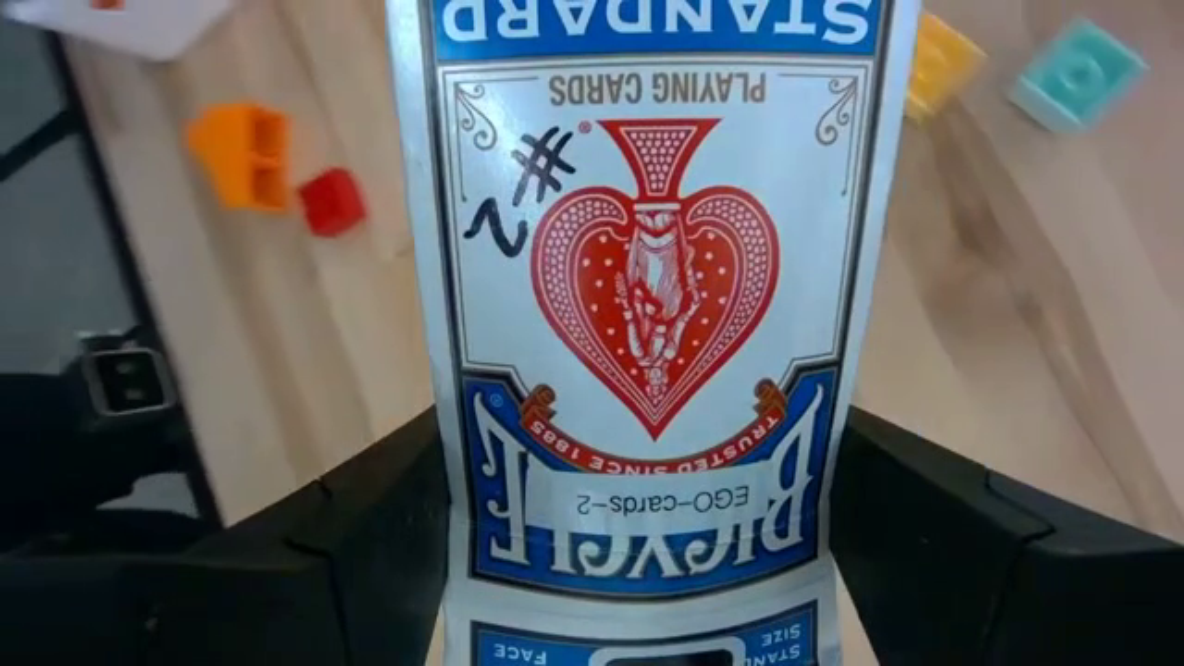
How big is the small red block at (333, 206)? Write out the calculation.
Physical size ≈ 3.5 cm
Edges: (318, 177), (345, 229)
Size in the image = √((345 - 318)² + (229 - 177)²) = 59 px
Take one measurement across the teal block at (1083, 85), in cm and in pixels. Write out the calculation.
Physical size ≈ 3.4 cm
Edges: (1046, 49), (1105, 107)
Size in the image = √((1105 - 1046)² + (107 - 49)²) = 83 px
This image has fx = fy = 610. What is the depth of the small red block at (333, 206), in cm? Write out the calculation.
Distance from the camera = focal length · physical size / size in the image = 610 · 3.5 / 59 = 36.2 cm
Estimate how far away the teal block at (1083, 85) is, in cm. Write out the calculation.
Distance from the camera = focal length · physical size / size in the image = 610 · 3.4 / 83 = 25.0 cm
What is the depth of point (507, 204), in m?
0.07
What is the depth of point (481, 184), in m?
0.07
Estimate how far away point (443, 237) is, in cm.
7.6
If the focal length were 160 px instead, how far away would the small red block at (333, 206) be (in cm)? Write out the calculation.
Distance from the camera = focal length · physical size / size in the image = 160 · 3.5 / 59 = 9.5 cm
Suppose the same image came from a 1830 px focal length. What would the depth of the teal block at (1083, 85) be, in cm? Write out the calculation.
Distance from the camera = focal length · physical size / size in the image = 1830 · 3.4 / 83 = 75.0 cm
